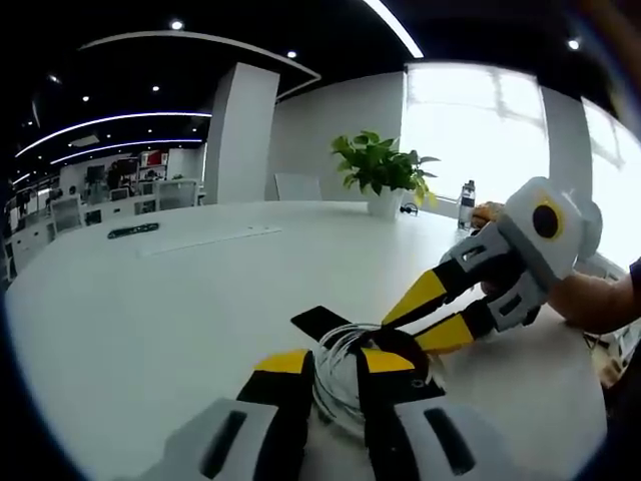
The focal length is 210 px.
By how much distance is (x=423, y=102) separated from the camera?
182.4 centimetres

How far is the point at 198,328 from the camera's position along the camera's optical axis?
132mm

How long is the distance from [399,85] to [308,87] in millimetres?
1664

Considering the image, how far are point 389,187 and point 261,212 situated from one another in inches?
18.41

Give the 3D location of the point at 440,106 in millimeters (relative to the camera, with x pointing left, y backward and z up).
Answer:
(-1238, -1707, 1661)

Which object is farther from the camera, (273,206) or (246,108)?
(246,108)

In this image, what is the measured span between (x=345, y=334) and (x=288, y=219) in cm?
47.2

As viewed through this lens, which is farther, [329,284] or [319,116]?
[319,116]

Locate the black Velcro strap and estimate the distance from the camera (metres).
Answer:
[318, 321], 0.163 metres

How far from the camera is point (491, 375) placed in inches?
4.01

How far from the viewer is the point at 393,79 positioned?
1899 mm

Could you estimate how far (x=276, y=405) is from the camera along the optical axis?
0.211 feet

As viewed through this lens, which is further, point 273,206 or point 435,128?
point 435,128

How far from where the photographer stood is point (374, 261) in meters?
0.32

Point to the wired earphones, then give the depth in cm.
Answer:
(341, 386), 10.5 cm

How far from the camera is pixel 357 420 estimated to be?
0.08 m

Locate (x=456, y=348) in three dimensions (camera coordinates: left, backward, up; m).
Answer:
(-0.075, -0.101, -0.056)

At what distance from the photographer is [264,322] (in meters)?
0.16

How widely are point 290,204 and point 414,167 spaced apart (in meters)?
0.56

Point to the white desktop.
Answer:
(150,321)
